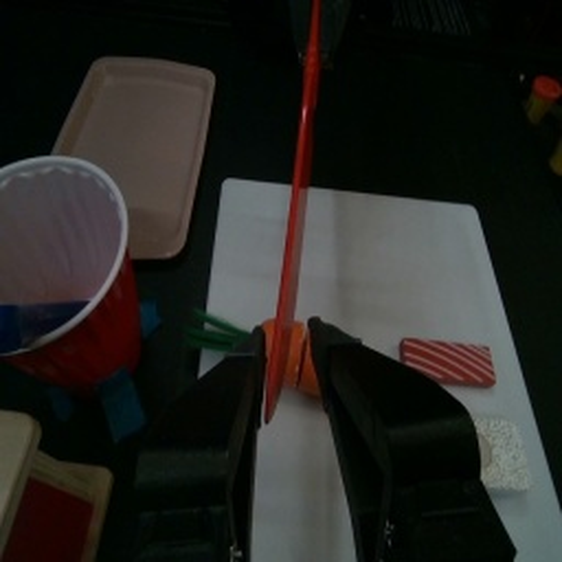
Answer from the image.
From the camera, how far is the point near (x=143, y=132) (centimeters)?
40.9 centimeters
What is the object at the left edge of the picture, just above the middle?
It is a large red plastic cup with a white inside.
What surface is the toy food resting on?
A white cutting board on a dark table
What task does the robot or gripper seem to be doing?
It seems to be using a red knife to cut a toy carrot.
